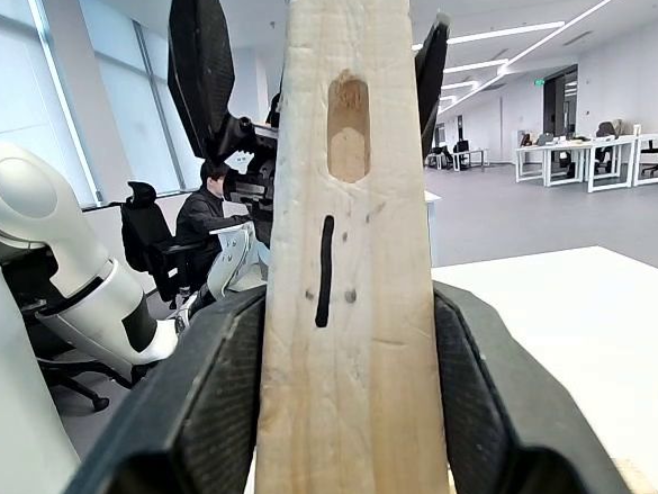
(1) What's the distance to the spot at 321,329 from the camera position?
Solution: 0.077 m
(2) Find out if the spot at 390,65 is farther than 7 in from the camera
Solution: No
